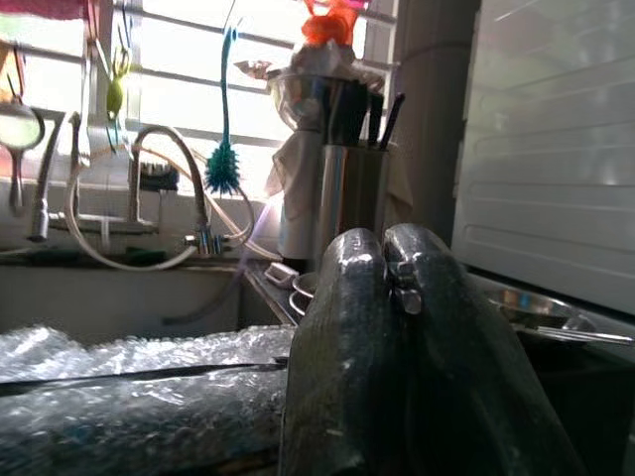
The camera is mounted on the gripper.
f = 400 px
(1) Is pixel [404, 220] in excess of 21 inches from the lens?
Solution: yes
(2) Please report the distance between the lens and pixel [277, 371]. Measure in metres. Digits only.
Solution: 0.314
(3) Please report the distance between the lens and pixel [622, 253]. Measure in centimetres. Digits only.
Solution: 51.1
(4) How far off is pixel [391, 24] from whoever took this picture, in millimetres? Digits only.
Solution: 898
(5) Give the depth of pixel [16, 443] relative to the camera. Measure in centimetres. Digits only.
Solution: 23.2
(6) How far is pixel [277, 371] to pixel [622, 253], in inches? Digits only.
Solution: 18.8
